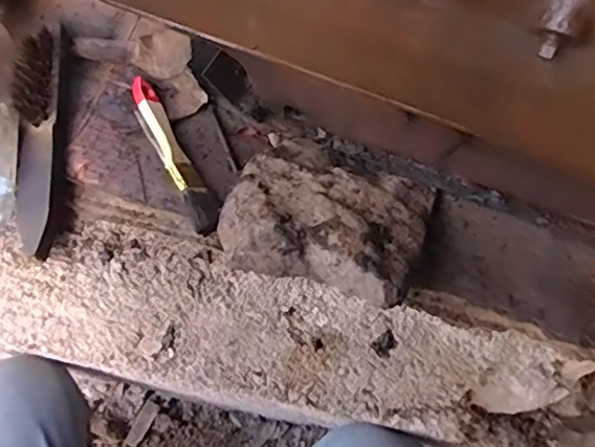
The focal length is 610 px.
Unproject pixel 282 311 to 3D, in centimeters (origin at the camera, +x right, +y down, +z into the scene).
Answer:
(-1.4, 7.3, 51.9)

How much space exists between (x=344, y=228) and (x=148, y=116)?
0.219 metres

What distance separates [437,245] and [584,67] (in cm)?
22.0

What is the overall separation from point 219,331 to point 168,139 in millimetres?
172

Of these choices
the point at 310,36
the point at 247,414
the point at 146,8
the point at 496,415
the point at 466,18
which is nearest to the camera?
the point at 466,18

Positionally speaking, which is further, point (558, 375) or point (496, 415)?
point (496, 415)

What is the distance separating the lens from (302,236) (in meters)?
0.420

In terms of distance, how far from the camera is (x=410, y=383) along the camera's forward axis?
1.767 ft

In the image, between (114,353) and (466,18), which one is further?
(114,353)

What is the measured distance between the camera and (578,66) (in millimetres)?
304

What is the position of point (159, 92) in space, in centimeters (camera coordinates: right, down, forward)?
(-13.0, -12.3, 55.7)

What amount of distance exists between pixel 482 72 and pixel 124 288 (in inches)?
13.52

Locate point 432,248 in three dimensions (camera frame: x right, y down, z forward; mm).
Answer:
(109, 19, 501)

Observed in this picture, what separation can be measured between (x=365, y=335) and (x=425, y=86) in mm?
236

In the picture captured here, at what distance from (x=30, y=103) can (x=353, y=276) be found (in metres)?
0.326

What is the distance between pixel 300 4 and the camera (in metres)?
0.360

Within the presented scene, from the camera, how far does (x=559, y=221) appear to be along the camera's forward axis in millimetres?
473

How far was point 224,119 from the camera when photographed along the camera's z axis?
54.4 cm

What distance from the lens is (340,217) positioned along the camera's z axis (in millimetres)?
428

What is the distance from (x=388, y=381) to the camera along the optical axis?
0.537m

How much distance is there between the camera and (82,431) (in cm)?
60.6

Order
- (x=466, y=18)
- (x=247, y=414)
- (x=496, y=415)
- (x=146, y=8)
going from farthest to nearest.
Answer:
(x=247, y=414) → (x=496, y=415) → (x=146, y=8) → (x=466, y=18)

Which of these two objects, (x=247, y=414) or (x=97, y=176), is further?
(x=247, y=414)
